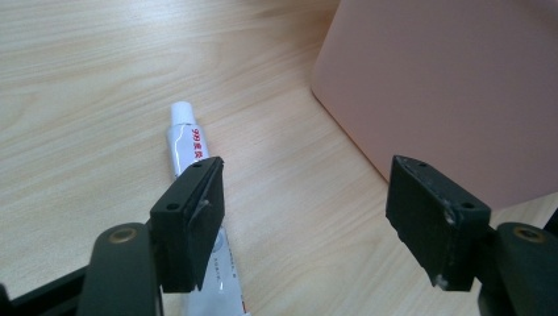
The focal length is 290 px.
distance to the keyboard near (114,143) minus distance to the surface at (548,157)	not in the image
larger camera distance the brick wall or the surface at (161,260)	can't see any brick wall
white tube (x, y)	(191,148)
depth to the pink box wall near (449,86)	135 millimeters
